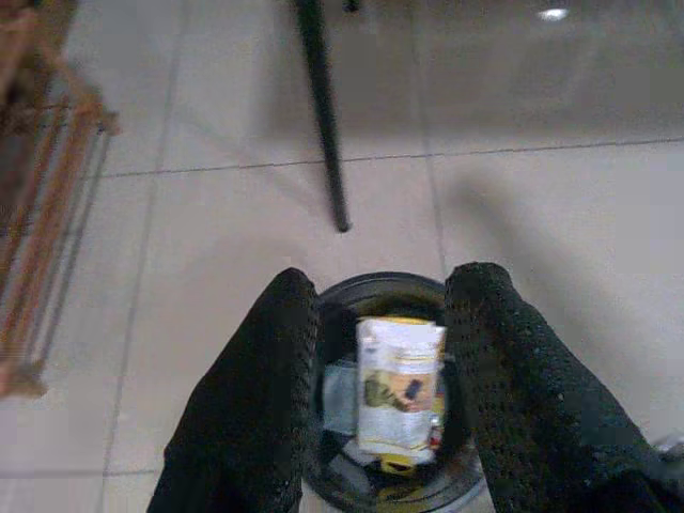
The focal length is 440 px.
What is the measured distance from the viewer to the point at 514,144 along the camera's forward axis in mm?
862

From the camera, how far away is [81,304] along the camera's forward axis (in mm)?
805

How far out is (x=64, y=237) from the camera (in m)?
0.861

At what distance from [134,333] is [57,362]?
142mm

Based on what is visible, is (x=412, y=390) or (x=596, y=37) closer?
(x=412, y=390)

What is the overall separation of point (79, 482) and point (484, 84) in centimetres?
104.3

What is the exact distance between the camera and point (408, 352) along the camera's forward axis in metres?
0.558

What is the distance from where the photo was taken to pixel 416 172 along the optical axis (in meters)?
0.857

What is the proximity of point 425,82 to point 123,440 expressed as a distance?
88.7cm

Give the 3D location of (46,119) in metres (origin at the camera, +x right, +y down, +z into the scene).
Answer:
(-0.638, -0.292, 0.914)

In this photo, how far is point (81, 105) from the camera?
88.1cm

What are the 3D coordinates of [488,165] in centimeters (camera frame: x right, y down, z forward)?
(28.0, -18.0, 85.2)

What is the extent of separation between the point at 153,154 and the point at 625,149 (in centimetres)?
96.1

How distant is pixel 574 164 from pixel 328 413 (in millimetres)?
657

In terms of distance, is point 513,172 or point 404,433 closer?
point 404,433

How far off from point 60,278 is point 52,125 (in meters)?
0.318

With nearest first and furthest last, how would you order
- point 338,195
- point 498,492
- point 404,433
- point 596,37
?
1. point 498,492
2. point 404,433
3. point 338,195
4. point 596,37

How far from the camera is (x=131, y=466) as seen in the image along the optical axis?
69.0 centimetres

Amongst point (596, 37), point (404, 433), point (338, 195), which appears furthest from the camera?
point (596, 37)

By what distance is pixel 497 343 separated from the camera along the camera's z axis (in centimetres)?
6.9

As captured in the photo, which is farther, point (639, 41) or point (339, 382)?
point (639, 41)

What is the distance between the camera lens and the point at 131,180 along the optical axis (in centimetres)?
90.5

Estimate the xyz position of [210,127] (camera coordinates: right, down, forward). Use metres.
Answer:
(-0.293, -0.276, 0.926)
